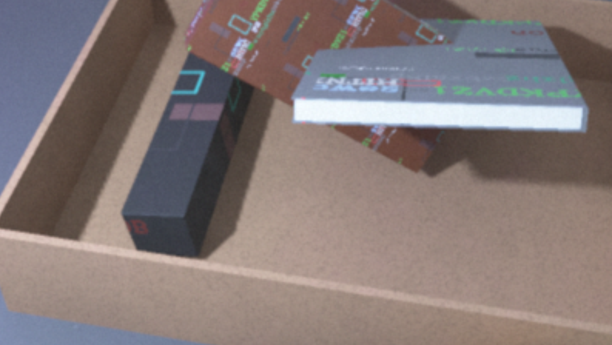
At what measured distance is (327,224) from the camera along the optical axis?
1.996ft

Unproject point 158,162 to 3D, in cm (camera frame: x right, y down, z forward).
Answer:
(-9.7, -0.7, 58.7)

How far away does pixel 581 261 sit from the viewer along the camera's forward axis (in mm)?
592

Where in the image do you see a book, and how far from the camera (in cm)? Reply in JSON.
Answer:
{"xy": [447, 82], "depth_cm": 50.0}

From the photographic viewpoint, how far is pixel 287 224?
607 millimetres

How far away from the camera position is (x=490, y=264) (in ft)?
1.93

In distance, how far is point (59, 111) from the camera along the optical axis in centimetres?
57.8

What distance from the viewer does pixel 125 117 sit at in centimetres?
67.5

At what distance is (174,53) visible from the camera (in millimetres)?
729

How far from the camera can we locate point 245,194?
2.050 ft

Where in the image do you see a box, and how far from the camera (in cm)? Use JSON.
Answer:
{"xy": [299, 19], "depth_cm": 56.8}
